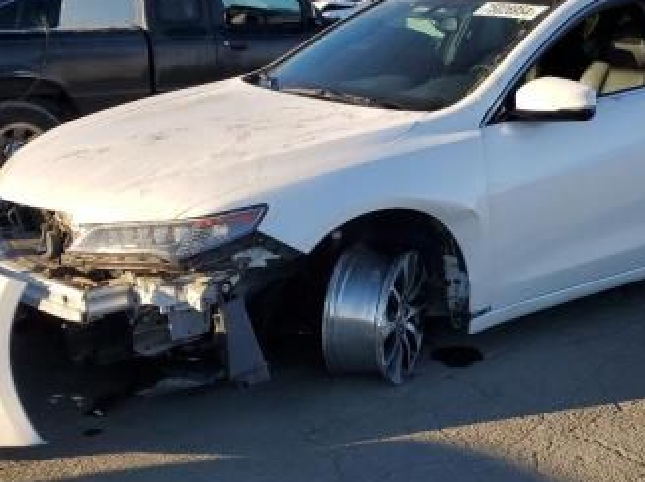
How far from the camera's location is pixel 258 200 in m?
3.80

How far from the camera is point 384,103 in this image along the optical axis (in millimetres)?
4532

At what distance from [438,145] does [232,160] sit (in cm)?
83

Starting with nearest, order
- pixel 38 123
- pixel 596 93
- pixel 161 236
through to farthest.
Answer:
1. pixel 161 236
2. pixel 596 93
3. pixel 38 123

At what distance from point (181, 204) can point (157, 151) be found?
540 millimetres

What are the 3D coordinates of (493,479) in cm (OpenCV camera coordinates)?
(58, 81, 354)

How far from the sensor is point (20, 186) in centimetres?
431

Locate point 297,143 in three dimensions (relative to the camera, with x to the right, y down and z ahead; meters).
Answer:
(-0.10, -0.39, 4.13)

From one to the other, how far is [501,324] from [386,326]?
93 cm

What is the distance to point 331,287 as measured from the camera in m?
4.13

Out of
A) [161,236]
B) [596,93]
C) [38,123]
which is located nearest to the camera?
[161,236]

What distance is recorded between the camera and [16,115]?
779 centimetres

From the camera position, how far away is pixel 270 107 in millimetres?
4739

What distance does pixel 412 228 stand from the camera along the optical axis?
4.31 meters

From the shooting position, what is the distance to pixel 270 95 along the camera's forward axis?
197 inches

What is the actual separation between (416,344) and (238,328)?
89cm

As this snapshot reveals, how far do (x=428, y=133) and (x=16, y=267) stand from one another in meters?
1.66

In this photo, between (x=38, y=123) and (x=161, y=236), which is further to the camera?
(x=38, y=123)

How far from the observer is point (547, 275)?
4511 mm

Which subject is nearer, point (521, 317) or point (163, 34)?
point (521, 317)

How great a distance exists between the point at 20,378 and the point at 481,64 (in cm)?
235

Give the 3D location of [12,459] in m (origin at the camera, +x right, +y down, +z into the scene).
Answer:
(-1.09, 0.78, 3.89)

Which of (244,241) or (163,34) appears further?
(163,34)
